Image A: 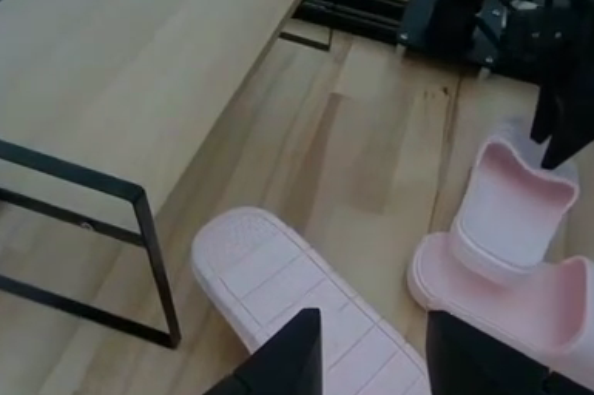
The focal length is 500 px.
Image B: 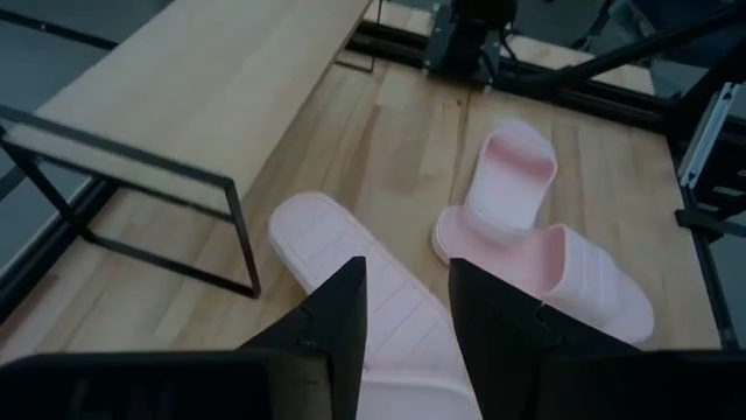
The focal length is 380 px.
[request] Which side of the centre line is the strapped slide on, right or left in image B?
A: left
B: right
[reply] B
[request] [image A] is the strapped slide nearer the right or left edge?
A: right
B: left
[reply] A
